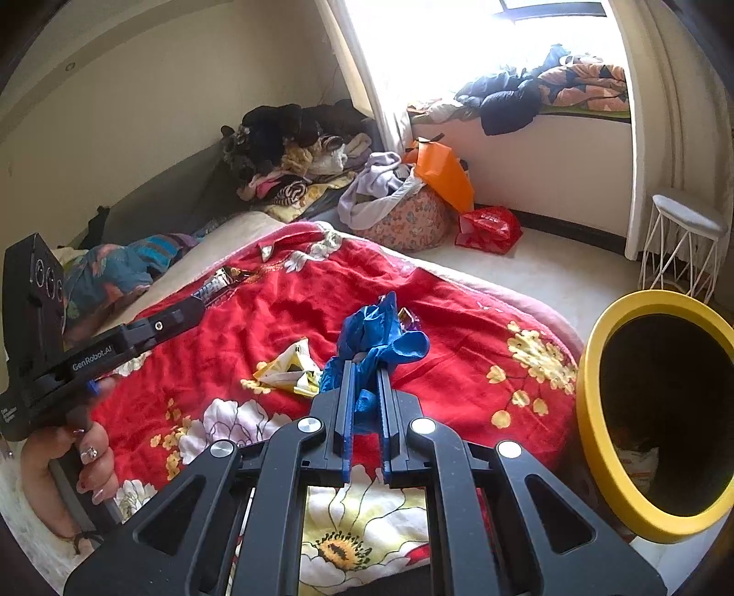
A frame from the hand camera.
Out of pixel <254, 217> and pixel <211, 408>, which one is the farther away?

pixel <254, 217>

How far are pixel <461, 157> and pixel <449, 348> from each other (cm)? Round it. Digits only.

154

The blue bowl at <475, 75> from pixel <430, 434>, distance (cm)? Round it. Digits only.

Blue bowl not visible

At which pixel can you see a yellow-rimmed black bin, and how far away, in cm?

<592, 413>, 14 centimeters

